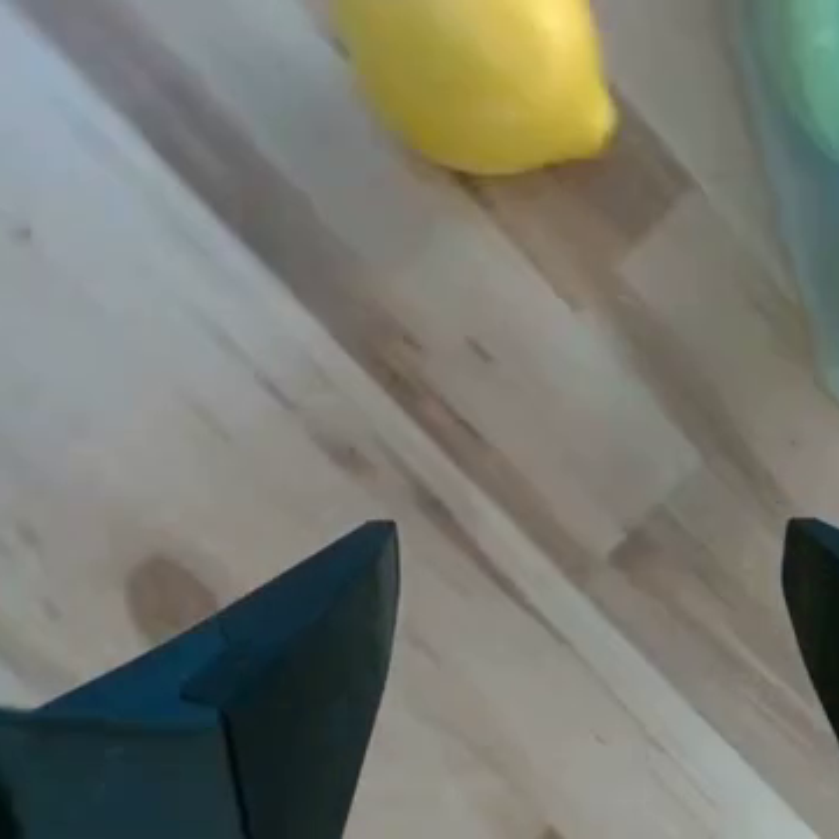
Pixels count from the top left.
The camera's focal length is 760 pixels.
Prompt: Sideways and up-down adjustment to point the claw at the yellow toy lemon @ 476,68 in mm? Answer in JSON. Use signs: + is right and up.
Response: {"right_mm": -19, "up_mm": 68}

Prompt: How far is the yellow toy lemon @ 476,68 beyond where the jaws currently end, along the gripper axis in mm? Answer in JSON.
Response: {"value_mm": 57}

